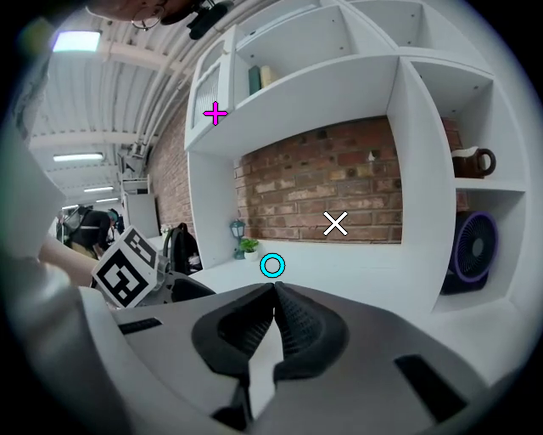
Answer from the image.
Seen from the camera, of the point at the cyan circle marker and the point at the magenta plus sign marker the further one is the point at the cyan circle marker.
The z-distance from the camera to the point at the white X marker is 50.1 cm.
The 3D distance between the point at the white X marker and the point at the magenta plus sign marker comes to 58.3 cm.
